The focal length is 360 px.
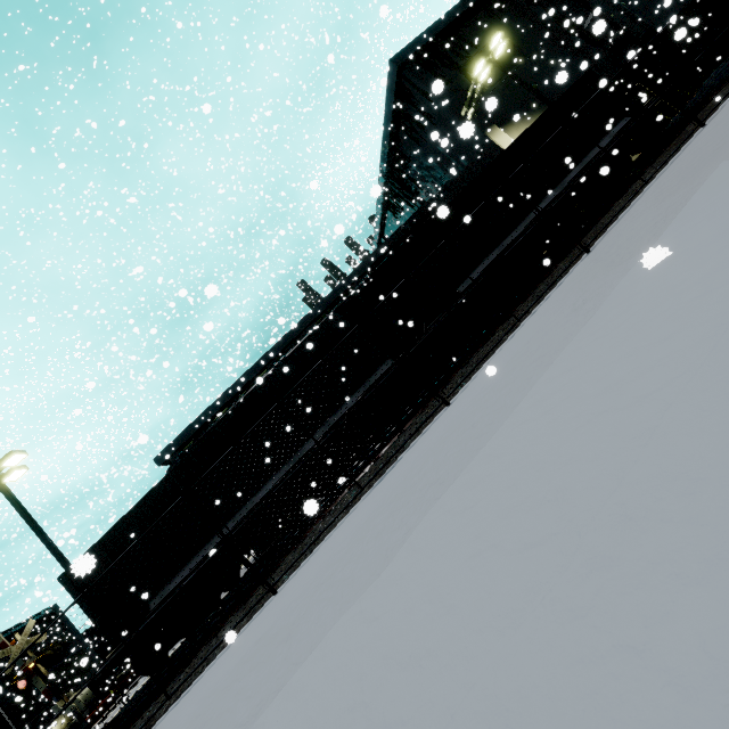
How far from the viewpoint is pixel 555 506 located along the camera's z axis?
3.80ft

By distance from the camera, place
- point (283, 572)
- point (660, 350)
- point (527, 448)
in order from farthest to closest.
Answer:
point (283, 572) → point (527, 448) → point (660, 350)

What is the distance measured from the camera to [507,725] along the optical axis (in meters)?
0.71

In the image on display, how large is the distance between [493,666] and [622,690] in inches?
12.8

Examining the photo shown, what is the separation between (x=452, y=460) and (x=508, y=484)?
2341mm

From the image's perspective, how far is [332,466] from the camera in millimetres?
18250

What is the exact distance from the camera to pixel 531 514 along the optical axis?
1223 millimetres

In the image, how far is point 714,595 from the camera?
59 centimetres

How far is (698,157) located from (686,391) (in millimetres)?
8644

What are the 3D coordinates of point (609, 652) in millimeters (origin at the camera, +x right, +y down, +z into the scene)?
(441, 517, 655)

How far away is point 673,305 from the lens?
5.14 ft

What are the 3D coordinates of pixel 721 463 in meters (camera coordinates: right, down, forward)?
(0.76, 0.21, 0.78)

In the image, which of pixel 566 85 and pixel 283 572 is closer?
pixel 283 572

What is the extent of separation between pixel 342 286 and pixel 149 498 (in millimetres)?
22711

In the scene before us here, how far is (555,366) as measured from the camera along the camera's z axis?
2.34 m

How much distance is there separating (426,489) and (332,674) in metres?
2.40

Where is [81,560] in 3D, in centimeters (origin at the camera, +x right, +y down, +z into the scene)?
(-247, 171, 318)

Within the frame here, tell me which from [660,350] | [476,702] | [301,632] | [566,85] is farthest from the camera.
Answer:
[566,85]

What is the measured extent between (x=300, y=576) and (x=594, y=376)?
4.97 meters

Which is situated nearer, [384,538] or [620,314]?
[620,314]

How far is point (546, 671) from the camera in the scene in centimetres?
73

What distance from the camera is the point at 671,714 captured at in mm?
522
